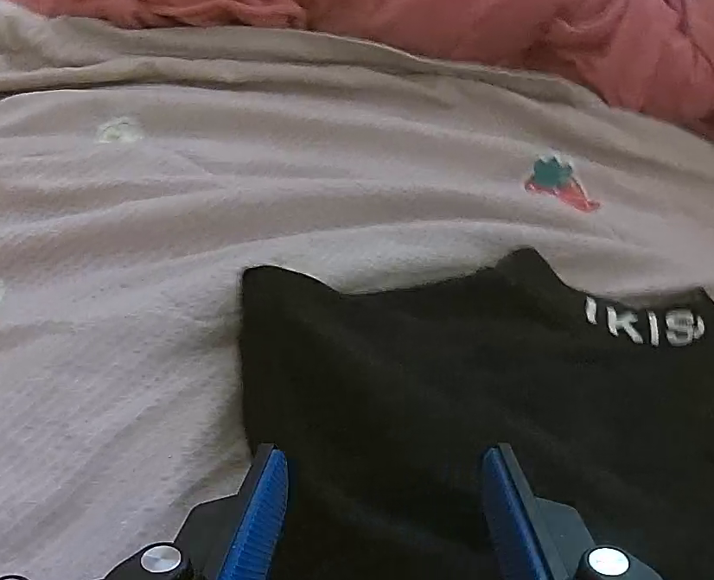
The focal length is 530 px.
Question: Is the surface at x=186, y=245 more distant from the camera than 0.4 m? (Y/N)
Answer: N

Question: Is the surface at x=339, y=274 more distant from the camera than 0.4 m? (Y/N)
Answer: N

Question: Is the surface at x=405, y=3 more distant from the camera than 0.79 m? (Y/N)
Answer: N

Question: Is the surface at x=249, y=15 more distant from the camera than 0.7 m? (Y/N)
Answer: N

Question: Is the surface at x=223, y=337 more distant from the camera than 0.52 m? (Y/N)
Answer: N

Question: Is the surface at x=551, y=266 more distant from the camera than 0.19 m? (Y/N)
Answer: Y

